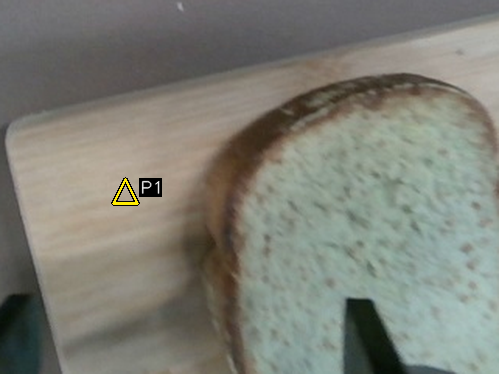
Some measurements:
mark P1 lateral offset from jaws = left by 2 centimetres
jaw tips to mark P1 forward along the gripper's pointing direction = 2 centimetres
